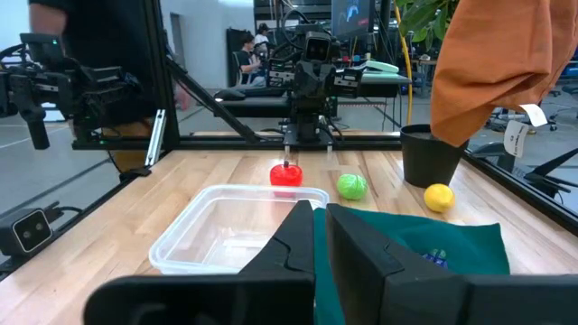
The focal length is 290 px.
* **the point at (101, 129) depth value:** 0.82 m.
* **the point at (564, 142) camera depth:** 2.86 m.
* **distance from camera to the point at (435, 123):** 0.36 m.
* **the point at (204, 36) vs the point at (446, 259) closest:** The point at (446, 259).
* **real distance the point at (97, 203) to the point at (204, 36):** 4.90 m.
* **viewer distance to the point at (462, 31):** 0.32 m.
* **range to the point at (97, 203):** 0.51 m.
